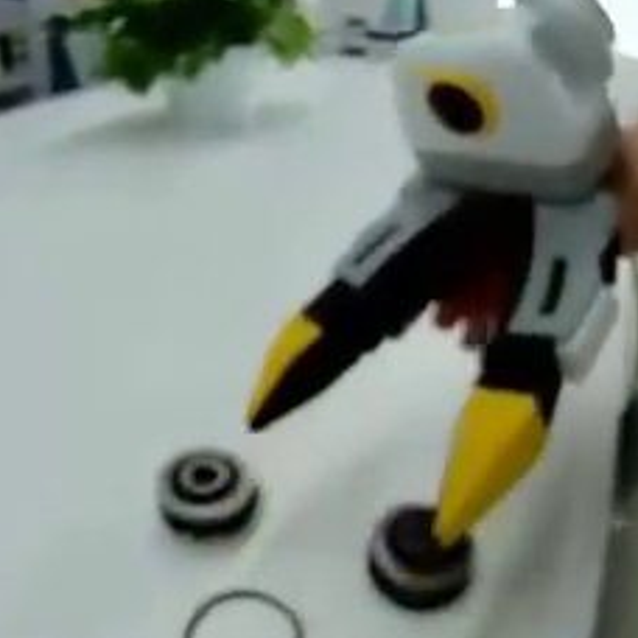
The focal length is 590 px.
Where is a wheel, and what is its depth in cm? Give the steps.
Pixel: (205, 493)
Opposite edges: (160, 493), (258, 493)
Size in the image = 258 - 160 = 98 px
Real size ≈ 4.1 cm
Depth = focal length * real size / size in the image = 590 * 4.1 / 98 = 24.7 cm
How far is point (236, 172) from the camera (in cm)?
64.4
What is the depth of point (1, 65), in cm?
219.4
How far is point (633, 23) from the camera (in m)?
3.506
